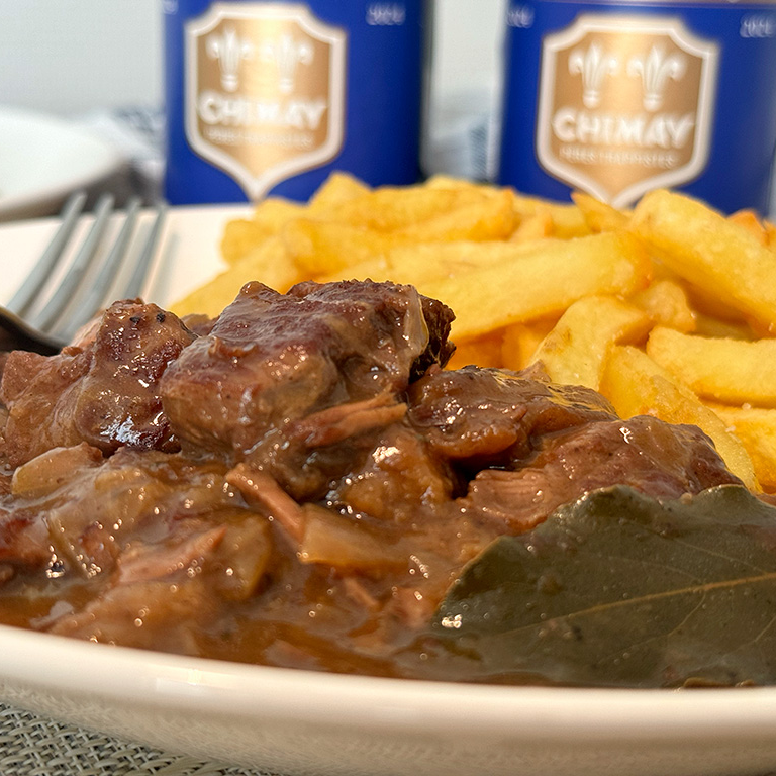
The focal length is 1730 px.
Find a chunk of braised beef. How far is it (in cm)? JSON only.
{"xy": [304, 376], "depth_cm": 26.7}
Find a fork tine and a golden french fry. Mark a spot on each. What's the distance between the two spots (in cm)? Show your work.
Fork tine: pixel (102, 276), depth ≈ 40.6 cm
Golden french fry: pixel (542, 283), depth ≈ 33.8 cm
Gap across the image ≈ 9.7 cm
Depth gap = 40.6 - 33.8 = 6.8 cm
Total distance = √(gap across the image² + depth gap²) = √(9.7² + 6.8²) = 11.8 cm
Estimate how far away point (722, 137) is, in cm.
47.3
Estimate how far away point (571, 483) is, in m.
0.272
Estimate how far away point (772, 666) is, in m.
0.251
